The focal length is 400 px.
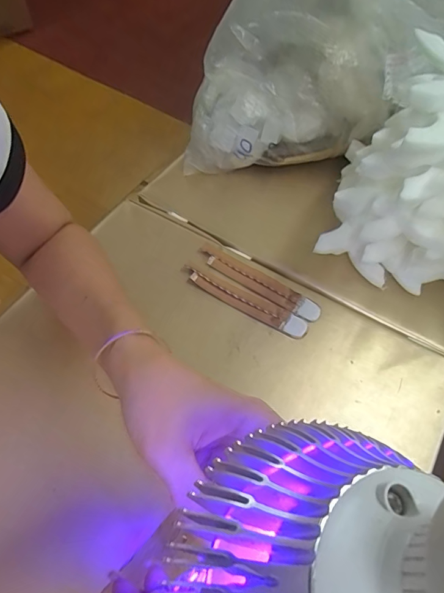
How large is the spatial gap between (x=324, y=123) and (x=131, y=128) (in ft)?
4.40

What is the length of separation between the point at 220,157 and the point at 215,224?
0.312ft

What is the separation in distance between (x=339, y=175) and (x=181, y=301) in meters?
0.27

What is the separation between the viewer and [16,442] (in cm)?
34.8

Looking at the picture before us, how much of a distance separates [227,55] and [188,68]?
1630 mm

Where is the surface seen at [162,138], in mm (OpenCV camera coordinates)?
(-227, -616, 1640)

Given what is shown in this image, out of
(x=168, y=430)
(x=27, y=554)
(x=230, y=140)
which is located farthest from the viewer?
(x=230, y=140)

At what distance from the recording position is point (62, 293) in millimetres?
325

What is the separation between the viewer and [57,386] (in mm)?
370

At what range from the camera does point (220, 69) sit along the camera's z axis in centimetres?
50.2

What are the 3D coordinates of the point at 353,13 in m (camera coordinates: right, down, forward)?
(0.144, -0.304, 0.449)

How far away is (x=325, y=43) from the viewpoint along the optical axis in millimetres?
463

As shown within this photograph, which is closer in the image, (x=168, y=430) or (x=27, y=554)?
(x=168, y=430)

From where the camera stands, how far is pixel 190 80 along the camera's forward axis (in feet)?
6.33

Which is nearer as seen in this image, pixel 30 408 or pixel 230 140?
pixel 30 408

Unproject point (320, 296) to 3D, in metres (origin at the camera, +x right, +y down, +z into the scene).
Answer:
(0.115, 0.001, 0.454)

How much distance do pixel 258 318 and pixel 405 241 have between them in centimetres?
17.7

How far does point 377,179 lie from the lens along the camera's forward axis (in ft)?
1.35

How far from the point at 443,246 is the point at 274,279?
17.6 cm

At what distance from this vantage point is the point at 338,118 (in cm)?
51.2

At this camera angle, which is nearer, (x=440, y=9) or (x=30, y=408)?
(x=30, y=408)

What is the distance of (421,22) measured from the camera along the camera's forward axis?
42.4 centimetres

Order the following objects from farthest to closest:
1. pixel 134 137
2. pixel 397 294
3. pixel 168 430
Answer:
1. pixel 134 137
2. pixel 397 294
3. pixel 168 430
